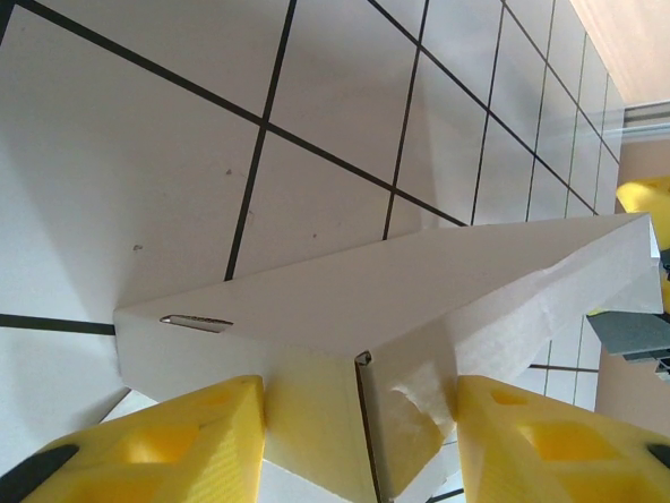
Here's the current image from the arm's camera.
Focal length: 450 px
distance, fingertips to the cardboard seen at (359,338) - 15 mm.
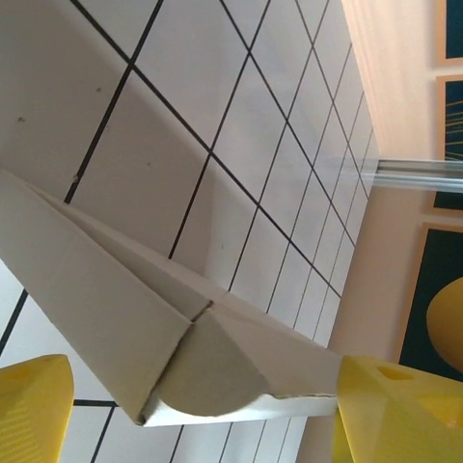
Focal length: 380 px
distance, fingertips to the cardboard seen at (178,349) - 9 mm.
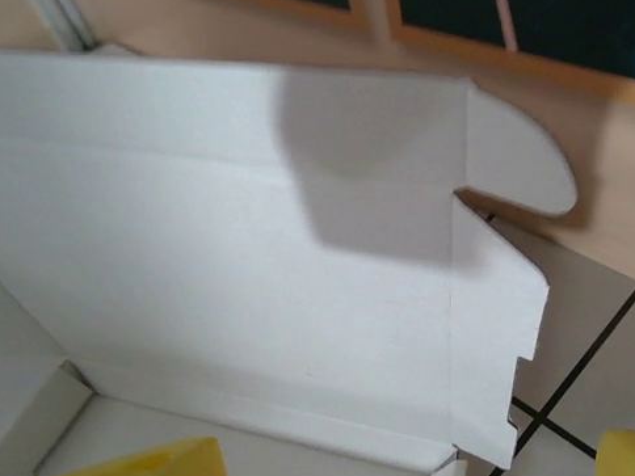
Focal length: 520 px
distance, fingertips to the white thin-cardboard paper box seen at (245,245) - 92 mm.
